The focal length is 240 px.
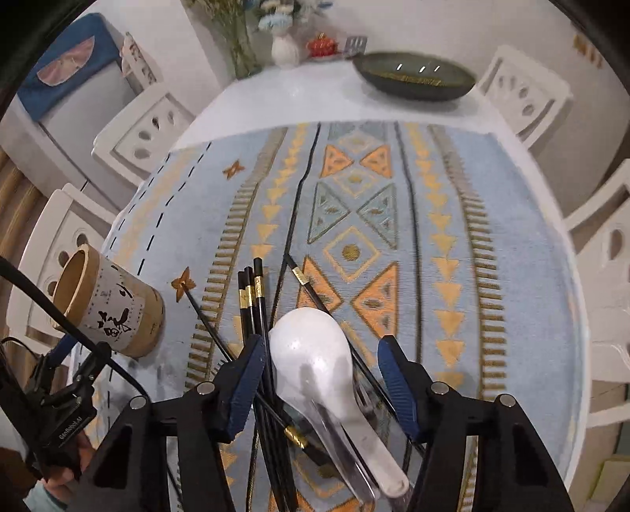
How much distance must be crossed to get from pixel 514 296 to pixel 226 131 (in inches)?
22.47

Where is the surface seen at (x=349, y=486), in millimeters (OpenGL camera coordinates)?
(26, -164, -139)

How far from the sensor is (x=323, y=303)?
22.2cm

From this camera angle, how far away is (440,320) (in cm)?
19.2

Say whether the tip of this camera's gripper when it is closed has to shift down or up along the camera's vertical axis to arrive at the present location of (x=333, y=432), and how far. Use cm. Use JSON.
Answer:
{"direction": "down", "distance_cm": 8.2}

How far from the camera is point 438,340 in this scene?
186mm

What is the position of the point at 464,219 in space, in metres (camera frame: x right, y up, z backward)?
(0.163, 0.066, -0.225)

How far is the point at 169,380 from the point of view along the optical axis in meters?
0.214

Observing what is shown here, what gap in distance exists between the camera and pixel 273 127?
1.278 feet

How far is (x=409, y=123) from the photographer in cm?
33.2

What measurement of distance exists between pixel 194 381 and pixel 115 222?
41.1 cm

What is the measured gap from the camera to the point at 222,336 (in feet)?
0.737

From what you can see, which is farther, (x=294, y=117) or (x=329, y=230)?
(x=294, y=117)

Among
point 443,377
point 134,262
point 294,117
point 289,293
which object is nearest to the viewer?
point 443,377

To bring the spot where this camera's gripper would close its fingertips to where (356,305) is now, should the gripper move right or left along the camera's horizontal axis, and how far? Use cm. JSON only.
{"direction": "right", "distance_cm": 3.5}

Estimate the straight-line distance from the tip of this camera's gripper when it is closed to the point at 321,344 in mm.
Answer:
60

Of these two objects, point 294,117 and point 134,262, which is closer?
point 134,262

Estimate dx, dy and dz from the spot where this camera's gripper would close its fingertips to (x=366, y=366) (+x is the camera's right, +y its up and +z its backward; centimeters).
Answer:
(4.0, -3.6, -5.9)

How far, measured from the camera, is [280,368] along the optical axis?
18.8cm

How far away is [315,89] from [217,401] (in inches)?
24.48

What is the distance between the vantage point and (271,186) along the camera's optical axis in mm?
296

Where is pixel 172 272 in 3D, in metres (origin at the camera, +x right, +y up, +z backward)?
(-0.185, 0.009, -0.273)

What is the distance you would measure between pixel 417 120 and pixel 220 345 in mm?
454

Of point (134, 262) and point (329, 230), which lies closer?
point (329, 230)

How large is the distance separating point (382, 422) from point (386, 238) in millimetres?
172

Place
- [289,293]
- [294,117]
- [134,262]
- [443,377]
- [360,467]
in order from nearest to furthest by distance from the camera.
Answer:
[360,467] → [443,377] → [289,293] → [134,262] → [294,117]

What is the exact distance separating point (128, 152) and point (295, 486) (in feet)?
2.422
